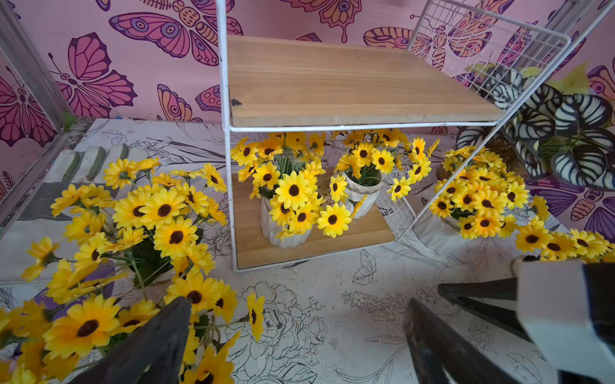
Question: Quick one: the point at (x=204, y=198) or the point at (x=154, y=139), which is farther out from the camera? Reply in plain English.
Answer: Between the point at (x=204, y=198) and the point at (x=154, y=139), the one that lies farther from the camera is the point at (x=154, y=139).

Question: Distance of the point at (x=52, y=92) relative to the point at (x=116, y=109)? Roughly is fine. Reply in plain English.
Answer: The distance from the point at (x=116, y=109) to the point at (x=52, y=92) is 109mm.

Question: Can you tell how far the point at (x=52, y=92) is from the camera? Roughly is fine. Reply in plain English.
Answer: The camera sees the point at (x=52, y=92) at a depth of 470mm.

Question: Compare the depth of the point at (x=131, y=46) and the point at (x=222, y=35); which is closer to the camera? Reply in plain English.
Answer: Of the point at (x=131, y=46) and the point at (x=222, y=35), the shallower in depth is the point at (x=222, y=35).

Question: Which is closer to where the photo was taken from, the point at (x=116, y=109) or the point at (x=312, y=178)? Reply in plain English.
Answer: When the point at (x=116, y=109) and the point at (x=312, y=178) are compared by distance to the camera, the closer is the point at (x=312, y=178).

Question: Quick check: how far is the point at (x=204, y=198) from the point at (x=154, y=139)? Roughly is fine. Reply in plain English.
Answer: The distance of the point at (x=204, y=198) from the point at (x=154, y=139) is about 361mm.

